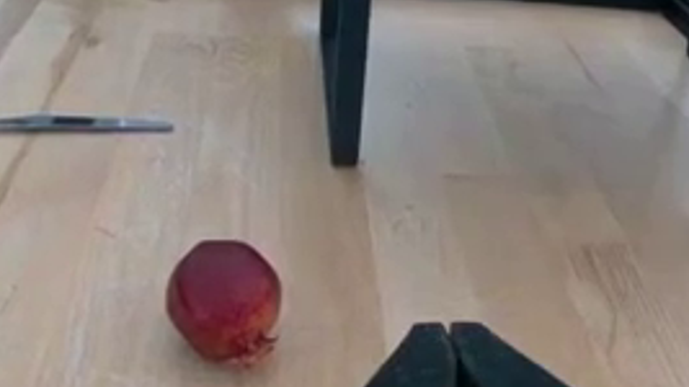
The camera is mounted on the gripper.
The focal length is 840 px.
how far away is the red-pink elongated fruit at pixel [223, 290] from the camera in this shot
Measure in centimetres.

32.8 cm

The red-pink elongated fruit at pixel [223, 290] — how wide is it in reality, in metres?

0.044 m

